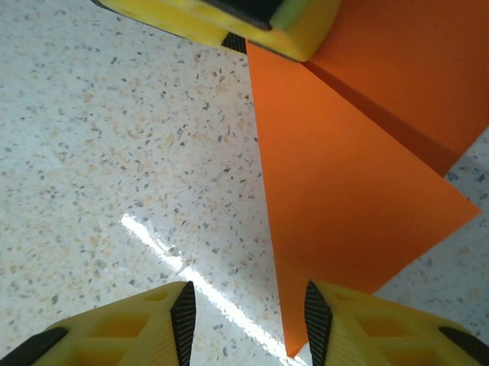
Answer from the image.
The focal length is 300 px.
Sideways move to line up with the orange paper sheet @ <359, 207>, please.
1.6 inches right
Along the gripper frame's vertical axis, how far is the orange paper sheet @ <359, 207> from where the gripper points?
0.6 inches up
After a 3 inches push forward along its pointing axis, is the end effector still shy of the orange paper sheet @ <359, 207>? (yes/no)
No
